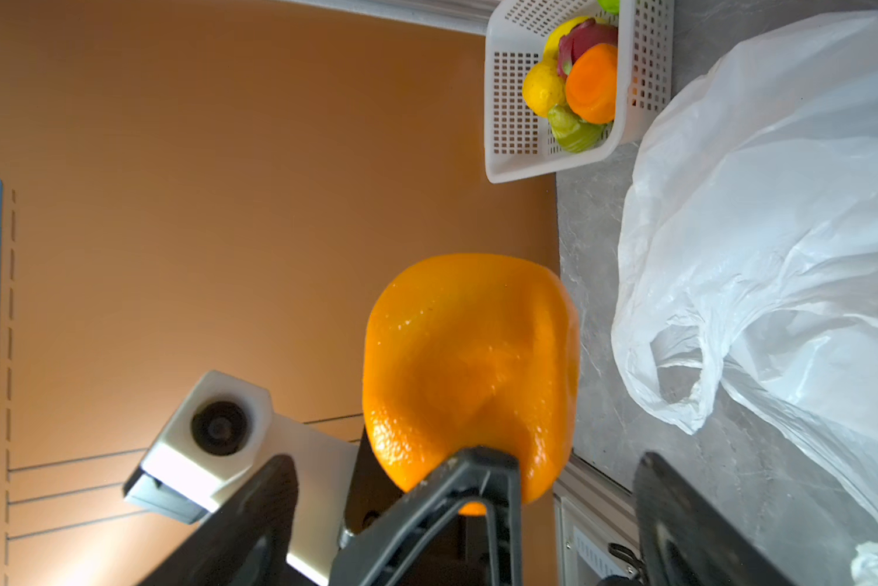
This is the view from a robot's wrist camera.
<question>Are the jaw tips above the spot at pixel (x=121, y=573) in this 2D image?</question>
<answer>yes</answer>
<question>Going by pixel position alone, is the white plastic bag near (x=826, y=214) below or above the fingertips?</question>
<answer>above</answer>
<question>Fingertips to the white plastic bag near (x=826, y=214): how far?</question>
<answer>22.1 centimetres</answer>
